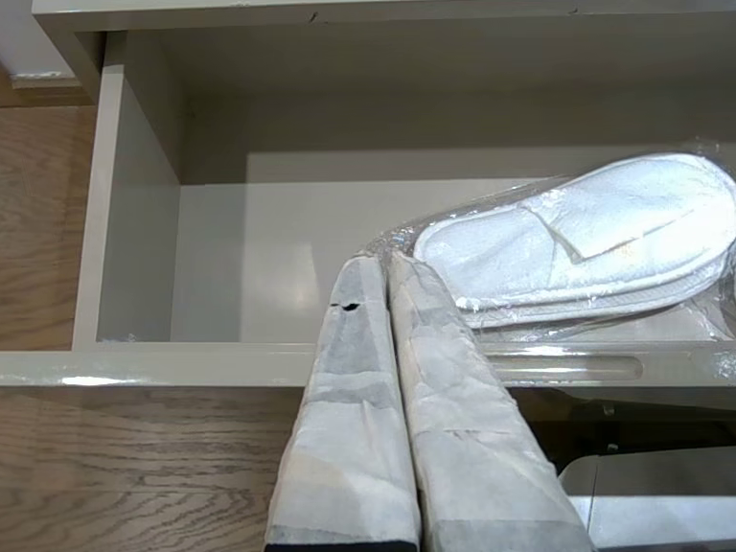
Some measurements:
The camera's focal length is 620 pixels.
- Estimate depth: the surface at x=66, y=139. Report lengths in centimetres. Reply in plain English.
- The z-distance from the camera to the surface at x=66, y=139 is 103.6 centimeters.
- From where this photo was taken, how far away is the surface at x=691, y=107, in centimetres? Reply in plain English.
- The depth of the surface at x=691, y=107 is 59.9 centimeters.
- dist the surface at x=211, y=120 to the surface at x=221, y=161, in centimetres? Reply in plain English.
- The vector from the surface at x=211, y=120 to the surface at x=221, y=161 has a length of 4.4 centimeters.
